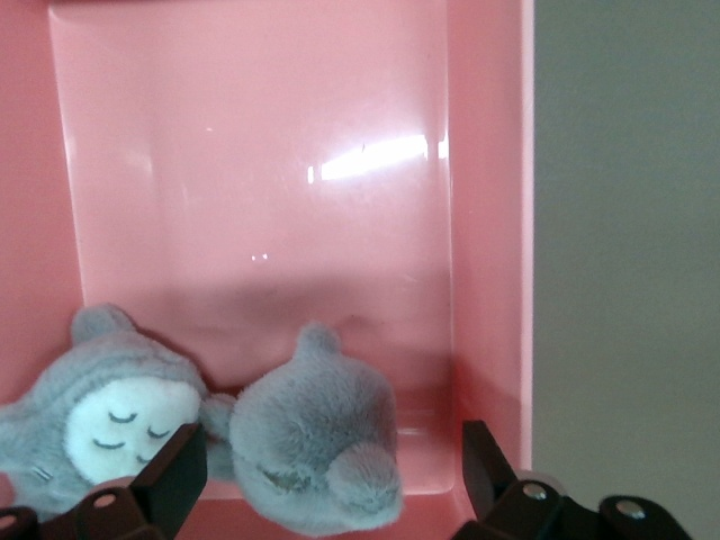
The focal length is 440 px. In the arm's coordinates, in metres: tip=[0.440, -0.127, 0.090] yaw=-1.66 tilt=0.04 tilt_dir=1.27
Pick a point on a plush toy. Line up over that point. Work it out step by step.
Plush toy: at (311, 430)
Where the gripper would land: (340, 395)
Gap right in the image ≈ -0.013 m
Gap up in the image ≈ -0.012 m
Image right, in the arm's axes = (cos(yaw), sin(yaw)) = (cos(-1.66), sin(-1.66)) = (-0.089, -0.996)
Image up, in the arm's axes = (-sin(yaw), cos(yaw)) = (0.996, -0.089)
Move = gap right * image right + gap up * image up = -0.013 * (-0.089, -0.996) + (-0.012) * (0.996, -0.089) = (-0.011, 0.014) m
Target = tip + move = (0.440, -0.127) + (-0.011, 0.014) = (0.429, -0.113) m
Distance to move = sqrt((-0.011)^2 + 0.014^2) = 0.018 m
Lined up before moving (within 0.02 m)? 0.018 < 0.02, so yes
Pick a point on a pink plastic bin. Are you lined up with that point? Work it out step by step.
Pink plastic bin: at (239, 171)
Where the gripper would land: (340, 395)
Gap right in the image ≈ -0.059 m
Gap up in the image ≈ 0.108 m
Image right, in the arm's axes = (cos(yaw), sin(yaw)) = (cos(-1.66), sin(-1.66)) = (-0.089, -0.996)
Image up, in the arm's axes = (-sin(yaw), cos(yaw)) = (0.996, -0.089)
Move = gap right * image right + gap up * image up = -0.059 * (-0.089, -0.996) + 0.108 * (0.996, -0.089) = (0.113, 0.049) m
Target = tip + move = (0.440, -0.127) + (0.113, 0.049) = (0.553, -0.078) m
Distance to move = sqrt(0.113^2 + 0.049^2) = 0.123 m
Lined up (within 0.02 m)? 0.123 >= 0.02, so no
